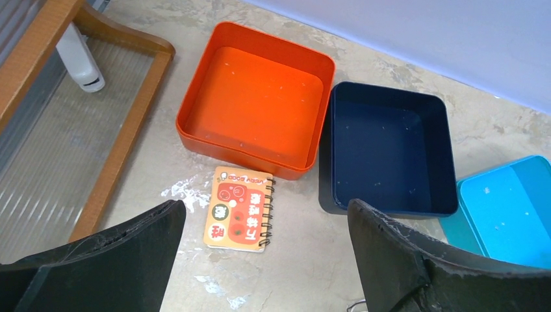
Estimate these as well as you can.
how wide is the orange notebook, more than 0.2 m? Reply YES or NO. NO
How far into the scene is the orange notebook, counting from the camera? 0.365 m
